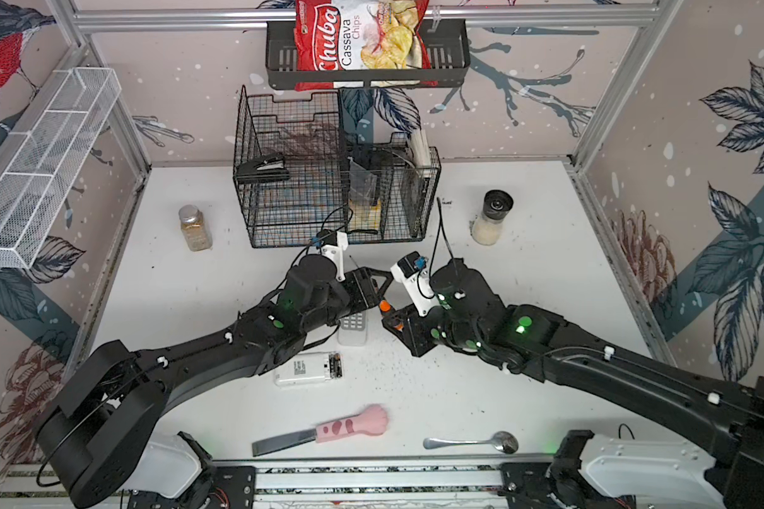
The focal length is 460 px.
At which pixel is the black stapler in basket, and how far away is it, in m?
(273, 169), 0.909 m
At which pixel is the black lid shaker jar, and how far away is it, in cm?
(486, 229), 102.9 cm
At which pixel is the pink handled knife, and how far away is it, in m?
(370, 419), 0.804 m
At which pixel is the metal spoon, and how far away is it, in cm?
(505, 441), 80.7 cm
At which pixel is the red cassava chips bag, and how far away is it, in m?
(332, 33), 0.879 m
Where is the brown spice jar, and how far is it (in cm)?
(197, 235), 101.8 cm
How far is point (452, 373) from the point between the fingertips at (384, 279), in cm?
24.0
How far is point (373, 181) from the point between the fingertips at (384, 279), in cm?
25.0
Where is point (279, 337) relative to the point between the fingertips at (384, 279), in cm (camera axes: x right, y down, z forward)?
-16.2, 4.6, -19.5
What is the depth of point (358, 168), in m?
0.99
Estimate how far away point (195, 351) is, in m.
0.52
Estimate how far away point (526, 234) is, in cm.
108.9
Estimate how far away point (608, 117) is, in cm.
113.9
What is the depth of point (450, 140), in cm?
121.7
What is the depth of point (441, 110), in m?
1.17
